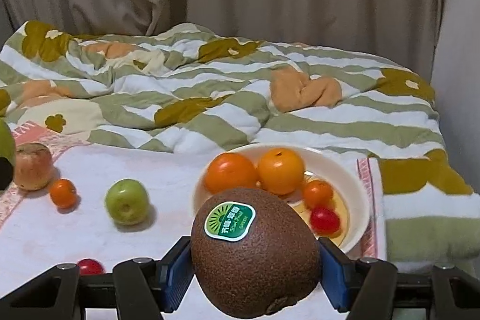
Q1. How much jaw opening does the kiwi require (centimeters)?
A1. 4.4 centimeters

